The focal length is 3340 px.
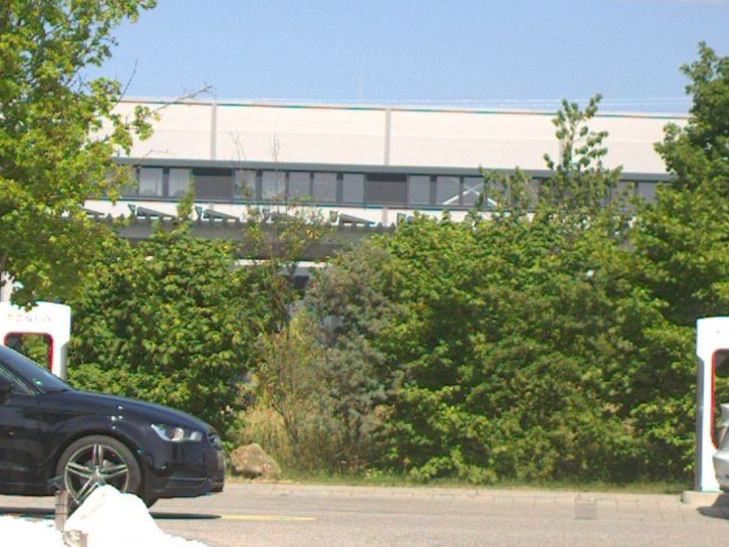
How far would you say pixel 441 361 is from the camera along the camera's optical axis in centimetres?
3495

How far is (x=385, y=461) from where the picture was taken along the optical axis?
1407 inches

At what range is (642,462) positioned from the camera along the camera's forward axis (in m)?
35.6

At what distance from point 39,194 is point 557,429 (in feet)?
49.6

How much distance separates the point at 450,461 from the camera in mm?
35537

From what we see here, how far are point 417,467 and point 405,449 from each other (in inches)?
62.5

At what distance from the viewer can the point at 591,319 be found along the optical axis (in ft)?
115

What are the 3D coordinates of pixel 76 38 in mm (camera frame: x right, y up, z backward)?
(-1846, 1496, -21470)

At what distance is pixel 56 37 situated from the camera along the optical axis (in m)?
20.9

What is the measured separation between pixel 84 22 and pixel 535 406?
15.3 meters

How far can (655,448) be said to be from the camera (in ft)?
115

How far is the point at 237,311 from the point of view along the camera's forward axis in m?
35.9

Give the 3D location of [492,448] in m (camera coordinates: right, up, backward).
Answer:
(1.35, -1.83, -35.14)

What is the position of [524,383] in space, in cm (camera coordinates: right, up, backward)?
(169, -115, -3540)

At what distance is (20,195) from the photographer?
21631 mm
